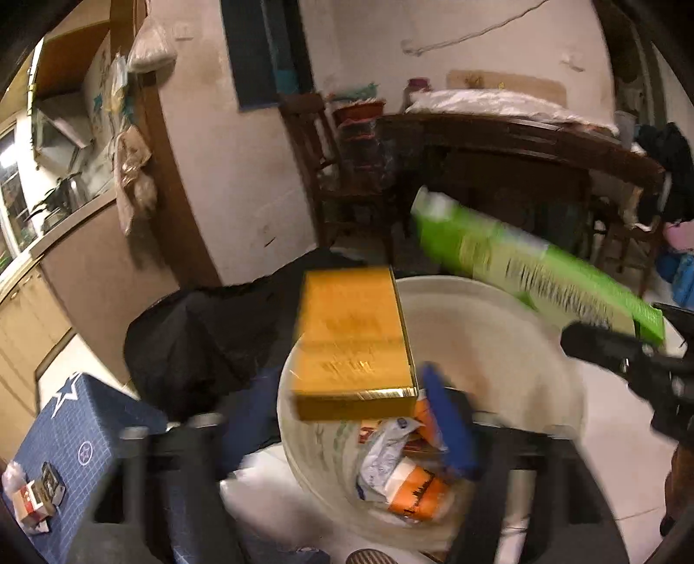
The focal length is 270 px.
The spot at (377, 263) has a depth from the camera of 1370 mm.
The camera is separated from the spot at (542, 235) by 1028 mm.
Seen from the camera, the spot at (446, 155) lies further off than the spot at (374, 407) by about 509 mm.
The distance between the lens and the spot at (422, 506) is 222 mm.
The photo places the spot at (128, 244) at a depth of 785 mm.
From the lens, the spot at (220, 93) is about 724 mm away.
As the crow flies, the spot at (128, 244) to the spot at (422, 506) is 1189 mm.
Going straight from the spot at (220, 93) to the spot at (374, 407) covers 1143 mm.
